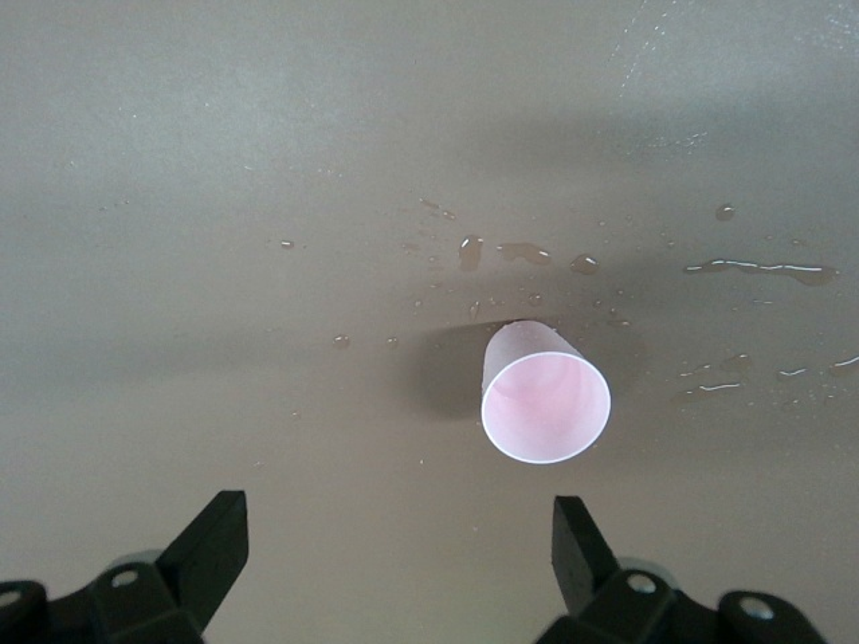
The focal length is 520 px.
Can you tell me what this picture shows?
A pale pinkish cup lies on its side among scattered drops of liquid, with two black gripper fingers at the bottom edge.
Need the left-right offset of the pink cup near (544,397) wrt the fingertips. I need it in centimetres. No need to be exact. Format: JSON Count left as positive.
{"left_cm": -9}
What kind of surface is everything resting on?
It is a smooth, greyish-beige surface with a slight sheen.
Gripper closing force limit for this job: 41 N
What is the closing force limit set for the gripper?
41 N
